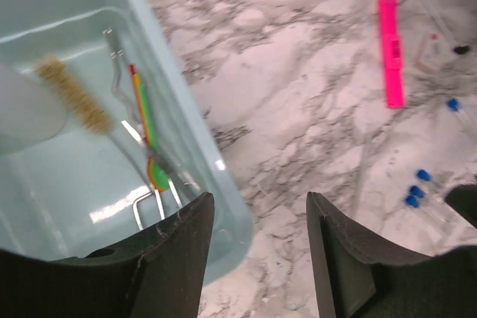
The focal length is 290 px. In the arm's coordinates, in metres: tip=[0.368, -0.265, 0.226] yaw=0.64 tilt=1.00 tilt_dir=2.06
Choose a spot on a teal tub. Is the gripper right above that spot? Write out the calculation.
Teal tub: at (69, 185)
Where the gripper would land: (245, 198)
Offset right in the picture ≈ -0.173 m
Offset up in the picture ≈ 0.014 m
Picture right, in the arm's axes = (cos(yaw), sin(yaw)) = (cos(0.64), sin(0.64)) = (0.802, 0.597)
Picture up, in the arm's axes = (-sin(yaw), cos(yaw)) = (-0.597, 0.802)
Move = offset right * picture right + offset up * picture up = -0.173 * (0.802, 0.597) + 0.014 * (-0.597, 0.802) = (-0.147, -0.092) m
Goal = tip + move = (0.368, -0.265) + (-0.147, -0.092) = (0.221, -0.357) m
Length of the move = sqrt((-0.147)^2 + (-0.092)^2) = 0.173 m
Lined up (within 0.02 m)? 0.173 >= 0.02, so no
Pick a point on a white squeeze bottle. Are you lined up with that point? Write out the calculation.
White squeeze bottle: at (30, 112)
Where the gripper would land: (245, 198)
Offset right in the picture ≈ -0.192 m
Offset up in the picture ≈ 0.081 m
Picture right, in the arm's axes = (cos(yaw), sin(yaw)) = (cos(0.64), sin(0.64)) = (0.802, 0.597)
Picture up, in the arm's axes = (-sin(yaw), cos(yaw)) = (-0.597, 0.802)
Move = offset right * picture right + offset up * picture up = -0.192 * (0.802, 0.597) + 0.081 * (-0.597, 0.802) = (-0.202, -0.050) m
Goal = tip + move = (0.368, -0.265) + (-0.202, -0.050) = (0.166, -0.315) m
Length of the move = sqrt((-0.202)^2 + (-0.050)^2) = 0.208 m
Lined up (within 0.02 m)? 0.208 >= 0.02, so no
